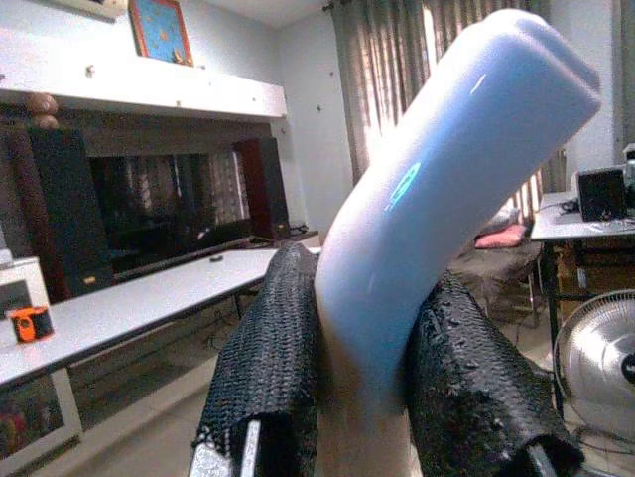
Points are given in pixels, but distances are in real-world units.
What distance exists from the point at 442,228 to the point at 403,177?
1.1 cm

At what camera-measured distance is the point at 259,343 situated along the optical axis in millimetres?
61

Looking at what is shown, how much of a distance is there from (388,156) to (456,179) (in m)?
0.01

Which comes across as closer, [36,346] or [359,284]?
[359,284]

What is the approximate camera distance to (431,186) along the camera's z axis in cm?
6.6

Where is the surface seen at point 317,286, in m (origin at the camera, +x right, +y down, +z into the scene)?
(0.000, 0.010, 0.076)

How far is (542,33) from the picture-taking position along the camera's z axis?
6.5 cm

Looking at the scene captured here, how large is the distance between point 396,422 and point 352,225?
0.04 metres

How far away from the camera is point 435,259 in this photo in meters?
0.07

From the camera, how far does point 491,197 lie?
6.8 centimetres

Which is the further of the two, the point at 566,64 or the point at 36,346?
the point at 36,346

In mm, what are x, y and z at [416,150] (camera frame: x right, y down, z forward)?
(16, -14, 67)

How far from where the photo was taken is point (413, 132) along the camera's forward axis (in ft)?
0.23

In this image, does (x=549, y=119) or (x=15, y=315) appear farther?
(x=15, y=315)

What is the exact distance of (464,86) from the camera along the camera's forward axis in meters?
0.07

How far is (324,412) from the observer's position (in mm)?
80

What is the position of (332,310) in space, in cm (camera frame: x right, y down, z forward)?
(0.3, 1.3, 7.2)

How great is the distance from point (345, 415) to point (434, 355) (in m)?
0.03

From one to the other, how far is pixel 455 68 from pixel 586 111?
2.3 centimetres

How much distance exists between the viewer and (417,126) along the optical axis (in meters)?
0.07
